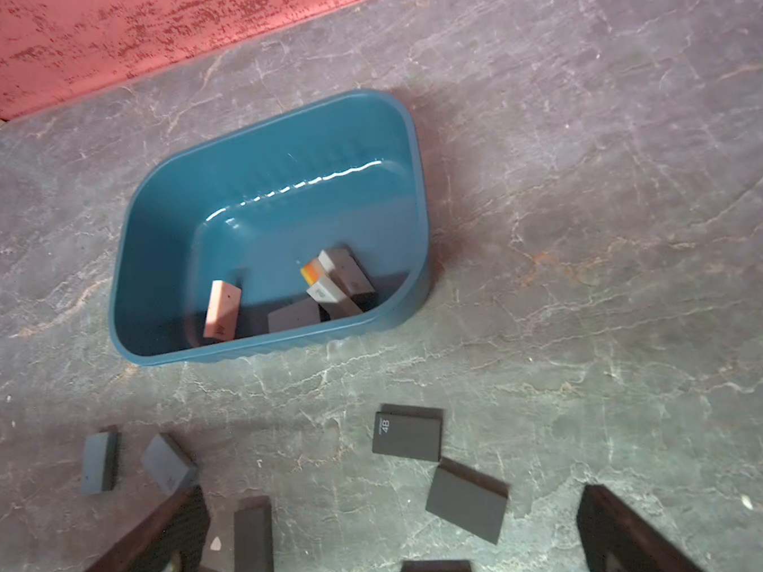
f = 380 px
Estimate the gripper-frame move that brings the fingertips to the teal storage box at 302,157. Left: 7.7 cm, up: 4.2 cm, forward: 27.1 cm.
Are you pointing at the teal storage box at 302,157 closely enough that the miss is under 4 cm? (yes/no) No.
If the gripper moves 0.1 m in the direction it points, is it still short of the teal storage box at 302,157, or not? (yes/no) Yes.
